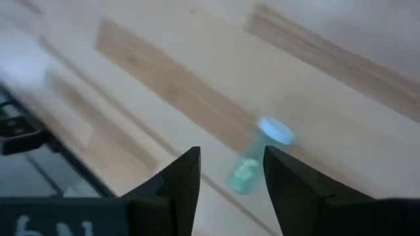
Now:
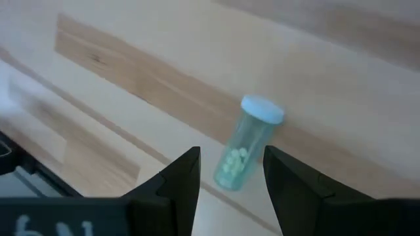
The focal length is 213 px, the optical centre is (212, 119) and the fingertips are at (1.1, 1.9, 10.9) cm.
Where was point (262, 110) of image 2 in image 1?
[275, 130]
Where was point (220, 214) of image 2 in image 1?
[227, 215]
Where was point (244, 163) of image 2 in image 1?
[254, 172]
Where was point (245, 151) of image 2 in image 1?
[255, 162]
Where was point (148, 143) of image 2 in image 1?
[168, 141]
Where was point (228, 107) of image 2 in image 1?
[245, 123]
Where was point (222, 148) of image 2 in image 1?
[235, 156]
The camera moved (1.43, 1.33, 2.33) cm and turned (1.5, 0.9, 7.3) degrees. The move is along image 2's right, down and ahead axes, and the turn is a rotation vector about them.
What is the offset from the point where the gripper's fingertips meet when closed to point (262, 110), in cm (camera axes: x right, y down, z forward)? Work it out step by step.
Match in image 1: (275, 130)
Lens distortion: small
Corrected for the turn = (275, 130) rotated by (-1.5, -0.9, -7.3) degrees = (273, 128)
Disparity in y = 128 − 110 = 18 px
Pixels from centre = 128 − 119 = 9 px
Depth = (focal length × move down − pixels from centre × move ahead) / disparity = (213 × 1.33 − 9 × 2.33) / 18 = (283.29 − 20.97) / 18 = 262.32 / 18 = 14.6 cm
Right of the camera = (x − centre x) × depth / focal length = (262 − 212) × 14.6 / 213 = 3.4 cm
Down from the camera = (y − centre y) × depth / focal length = (110 − 119) × 14.6 / 213 = -0.6 cm
From the fingertips = (right, down, depth) − fingertips = (3.4, -0.6, 14.6) − (1.1, 1.9, 10.9) = (2.3, -2.5, 3.7) cm
Is that point where the fingertips would close? no
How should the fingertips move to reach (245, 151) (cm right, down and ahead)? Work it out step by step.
Match in image 1: (255, 162)
Lens distortion: small, but the parallax is too slight for a reliable depth
Depth ≈ 15.4 cm
Right of the camera = (x − centre x) × depth / focal length = (245 − 212) × 15.4 / 213 = 2.4 cm
Down from the camera = (y − centre y) × depth / focal length = (151 − 119) × 15.4 / 213 = 2.3 cm
From the fingertips = (right, down, depth) − fingertips = (2.4, 2.3, 15.4) − (1.1, 1.9, 10.9) = (1.3, 0.4, 4.5) cm
Is that point where the fingertips would close? no
